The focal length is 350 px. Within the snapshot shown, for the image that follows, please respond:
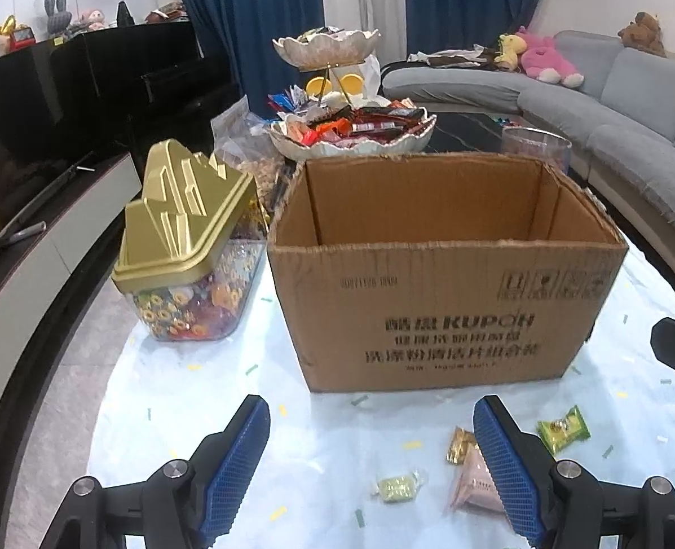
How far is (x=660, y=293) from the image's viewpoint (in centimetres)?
30.8

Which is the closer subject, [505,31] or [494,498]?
[494,498]

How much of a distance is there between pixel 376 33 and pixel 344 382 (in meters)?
0.58

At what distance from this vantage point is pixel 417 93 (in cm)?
170.0

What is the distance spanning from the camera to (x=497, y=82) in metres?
1.61

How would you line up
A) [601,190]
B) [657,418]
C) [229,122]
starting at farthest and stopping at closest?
[601,190] > [229,122] > [657,418]

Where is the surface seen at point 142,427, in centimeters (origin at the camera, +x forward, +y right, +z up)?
(27.7, -19.6, -14.2)

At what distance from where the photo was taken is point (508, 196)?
0.30 metres

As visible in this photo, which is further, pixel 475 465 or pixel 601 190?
pixel 601 190

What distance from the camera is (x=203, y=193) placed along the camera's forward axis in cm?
34.4

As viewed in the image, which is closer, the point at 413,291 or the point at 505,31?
the point at 413,291

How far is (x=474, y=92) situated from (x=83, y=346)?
2.17 metres

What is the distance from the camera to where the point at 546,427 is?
220mm

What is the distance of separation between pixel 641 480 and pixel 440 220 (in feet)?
1.02

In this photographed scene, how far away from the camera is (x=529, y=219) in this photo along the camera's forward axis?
31.5 cm

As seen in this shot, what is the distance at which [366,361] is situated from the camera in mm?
253

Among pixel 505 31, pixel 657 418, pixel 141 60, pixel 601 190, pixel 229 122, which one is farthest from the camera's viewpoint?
pixel 505 31

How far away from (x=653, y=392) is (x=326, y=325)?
32.4 cm

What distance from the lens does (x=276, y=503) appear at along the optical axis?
216 millimetres

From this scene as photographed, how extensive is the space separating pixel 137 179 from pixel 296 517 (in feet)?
5.67

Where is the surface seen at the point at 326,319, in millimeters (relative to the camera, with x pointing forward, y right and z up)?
(225, -7, -29)

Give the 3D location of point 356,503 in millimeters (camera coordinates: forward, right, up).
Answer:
(210, 11, -163)

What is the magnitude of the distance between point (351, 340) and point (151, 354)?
0.25 m
